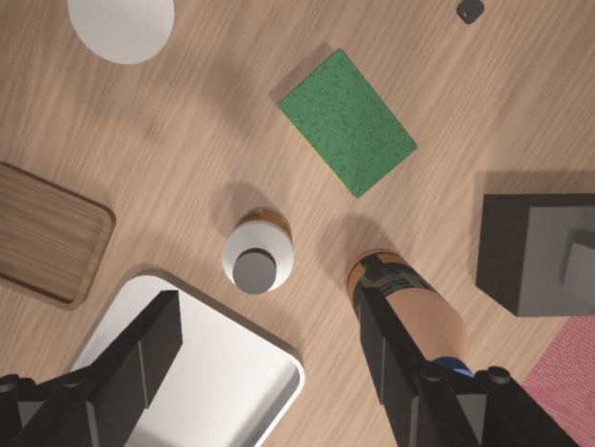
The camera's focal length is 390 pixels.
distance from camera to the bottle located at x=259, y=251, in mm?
269 mm
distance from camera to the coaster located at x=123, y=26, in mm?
336 mm
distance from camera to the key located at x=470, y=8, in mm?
343 mm
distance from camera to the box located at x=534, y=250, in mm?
315 mm
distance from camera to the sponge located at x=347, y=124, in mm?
326 mm
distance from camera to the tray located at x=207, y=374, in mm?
407 mm
